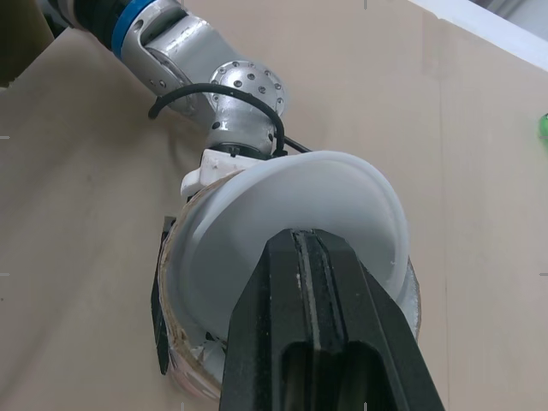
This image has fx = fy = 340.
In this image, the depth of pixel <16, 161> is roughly 244 millimeters.
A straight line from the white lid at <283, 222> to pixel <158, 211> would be 185 millimeters long.
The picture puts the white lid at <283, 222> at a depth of 98 millimeters.
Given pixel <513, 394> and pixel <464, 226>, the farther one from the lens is pixel <464, 226>.
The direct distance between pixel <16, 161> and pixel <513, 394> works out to 432 millimeters.
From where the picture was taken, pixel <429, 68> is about 457 millimeters away.
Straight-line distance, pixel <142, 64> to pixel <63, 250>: 139 millimeters.
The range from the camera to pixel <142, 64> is 235 millimeters.
